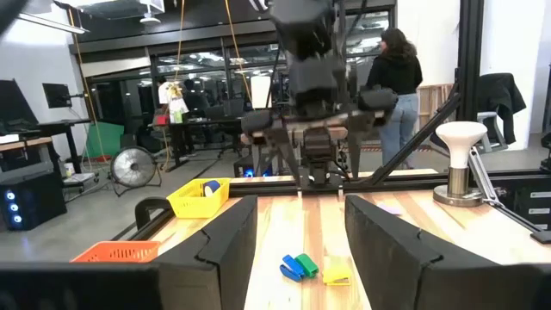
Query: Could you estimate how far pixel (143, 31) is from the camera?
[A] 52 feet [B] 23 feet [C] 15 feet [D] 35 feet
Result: [C] 15 feet
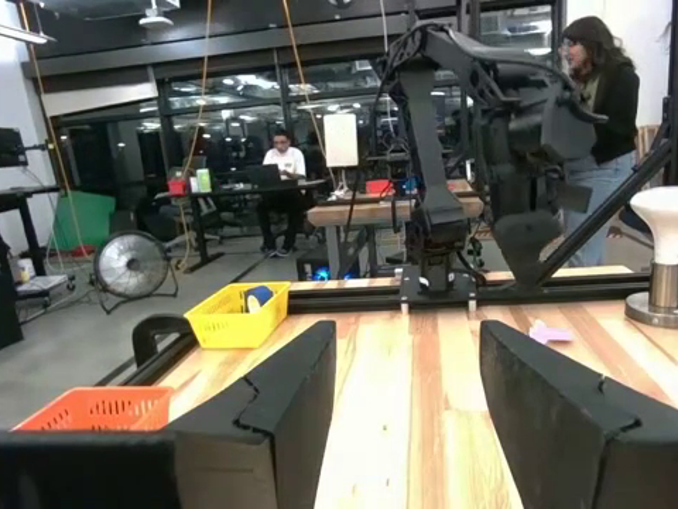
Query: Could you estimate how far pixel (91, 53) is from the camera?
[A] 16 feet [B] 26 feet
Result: [A] 16 feet
